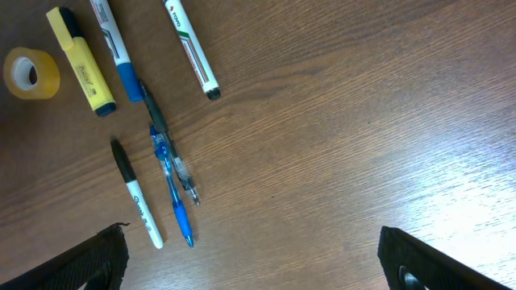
how much further does the gripper need to advance to be level with the blue pen at pixel column 162, row 151
No need to be exact. Answer: approximately 7 in
What horizontal-and-vertical displacement aligns the gripper with the yellowish tape roll? No need to be exact. Answer: left by 10 in, up by 1 in
Could you estimate how far the white marker at pixel column 118, row 152 is from the fingertips of the gripper? No need to be exact. Answer: approximately 10 in
Is the blue pen at pixel column 162, row 151 left or right of the gripper, and by how much? No need to be exact. Answer: left by 4 in
How far forward along the gripper's pointing direction does the yellowish tape roll sit relative to the gripper's fingertips? No need to be exact. Answer: approximately 9 in
